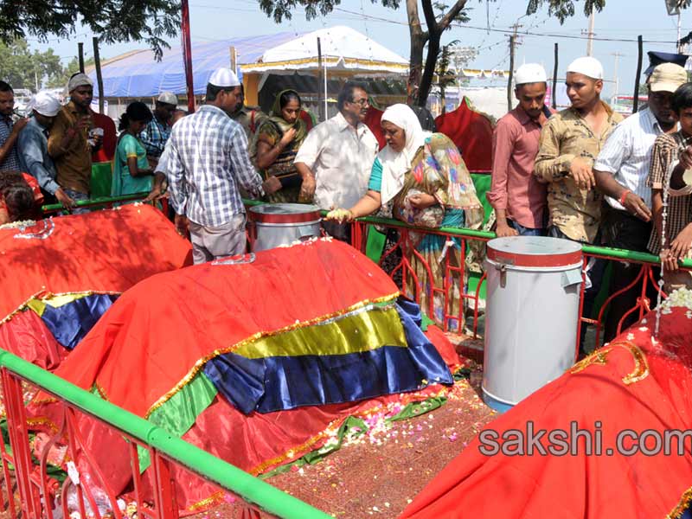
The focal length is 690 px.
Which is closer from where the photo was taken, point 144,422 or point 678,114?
point 144,422

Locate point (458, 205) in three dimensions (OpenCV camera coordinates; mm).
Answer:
(758, -363, 4647)

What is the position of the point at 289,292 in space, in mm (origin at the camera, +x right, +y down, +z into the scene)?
(-320, 188, 3920)

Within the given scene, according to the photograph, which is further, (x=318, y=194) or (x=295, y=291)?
(x=318, y=194)

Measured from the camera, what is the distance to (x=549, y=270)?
372 centimetres

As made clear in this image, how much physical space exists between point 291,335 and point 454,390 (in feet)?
3.92

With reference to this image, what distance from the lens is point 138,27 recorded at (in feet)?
32.7

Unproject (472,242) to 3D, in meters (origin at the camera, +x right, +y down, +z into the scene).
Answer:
(1.14, -0.15, 6.22)

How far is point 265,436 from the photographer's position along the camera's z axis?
3.52 m

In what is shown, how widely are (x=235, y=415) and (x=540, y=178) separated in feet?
7.74

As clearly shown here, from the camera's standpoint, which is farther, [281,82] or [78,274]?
[281,82]

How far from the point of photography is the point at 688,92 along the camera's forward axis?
11.6 feet

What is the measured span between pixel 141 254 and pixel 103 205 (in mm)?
1344

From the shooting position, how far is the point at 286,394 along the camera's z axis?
364 centimetres

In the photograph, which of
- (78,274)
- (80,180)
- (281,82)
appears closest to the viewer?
(78,274)

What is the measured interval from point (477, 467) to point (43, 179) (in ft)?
16.4

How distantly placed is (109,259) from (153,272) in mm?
362

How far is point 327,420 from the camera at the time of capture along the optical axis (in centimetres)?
381

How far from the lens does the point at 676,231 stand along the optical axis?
12.1ft

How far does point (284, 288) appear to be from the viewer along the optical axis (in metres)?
3.91

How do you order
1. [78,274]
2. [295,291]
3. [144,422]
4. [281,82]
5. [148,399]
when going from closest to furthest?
1. [144,422]
2. [148,399]
3. [295,291]
4. [78,274]
5. [281,82]

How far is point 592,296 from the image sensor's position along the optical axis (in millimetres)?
4601

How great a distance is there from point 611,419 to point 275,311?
6.84 ft
